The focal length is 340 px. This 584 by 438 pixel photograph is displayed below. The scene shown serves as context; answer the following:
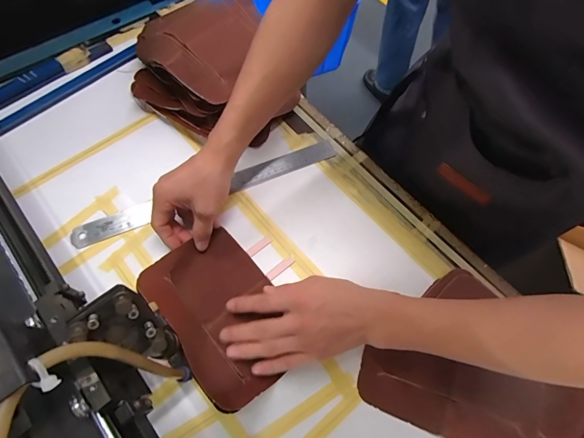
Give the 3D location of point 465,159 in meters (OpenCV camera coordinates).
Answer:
(0.203, -0.070, 0.399)

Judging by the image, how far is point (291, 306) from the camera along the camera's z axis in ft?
1.209

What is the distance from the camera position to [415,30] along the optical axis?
119.3 cm

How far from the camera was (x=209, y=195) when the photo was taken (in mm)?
390

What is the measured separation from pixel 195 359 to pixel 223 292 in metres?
0.081

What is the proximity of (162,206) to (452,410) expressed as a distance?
1.283 ft

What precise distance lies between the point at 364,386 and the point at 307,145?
33.2cm

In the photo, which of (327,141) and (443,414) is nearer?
(443,414)

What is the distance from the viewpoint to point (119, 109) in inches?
22.55

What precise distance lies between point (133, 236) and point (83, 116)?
9.84 inches

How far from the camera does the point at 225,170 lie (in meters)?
0.394

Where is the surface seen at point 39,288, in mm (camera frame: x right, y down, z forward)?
(-188, 52, 252)

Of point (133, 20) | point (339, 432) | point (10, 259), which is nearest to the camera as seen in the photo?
point (10, 259)

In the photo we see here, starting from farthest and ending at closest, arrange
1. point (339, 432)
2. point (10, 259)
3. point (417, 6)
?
point (417, 6) > point (339, 432) > point (10, 259)

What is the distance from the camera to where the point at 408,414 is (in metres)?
0.369

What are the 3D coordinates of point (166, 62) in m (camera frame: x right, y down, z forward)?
(-0.167, -0.208, 0.452)

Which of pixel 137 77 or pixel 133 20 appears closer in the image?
pixel 137 77

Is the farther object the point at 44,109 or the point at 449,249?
the point at 44,109

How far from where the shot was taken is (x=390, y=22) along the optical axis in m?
1.164

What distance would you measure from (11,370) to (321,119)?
47.1cm

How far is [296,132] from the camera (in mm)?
521

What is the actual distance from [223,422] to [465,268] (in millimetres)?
344

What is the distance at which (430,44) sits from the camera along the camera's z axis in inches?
48.77
